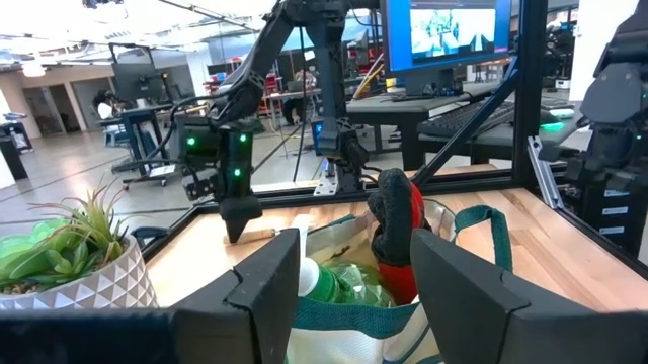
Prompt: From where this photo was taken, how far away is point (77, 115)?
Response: 545.7 cm

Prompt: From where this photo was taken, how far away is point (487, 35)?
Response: 119.7 cm

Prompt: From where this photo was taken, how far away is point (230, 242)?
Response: 60.2 cm

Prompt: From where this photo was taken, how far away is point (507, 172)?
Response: 72.1 cm

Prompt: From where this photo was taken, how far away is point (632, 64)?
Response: 37.4 cm

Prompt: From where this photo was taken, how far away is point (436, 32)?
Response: 104.8 cm

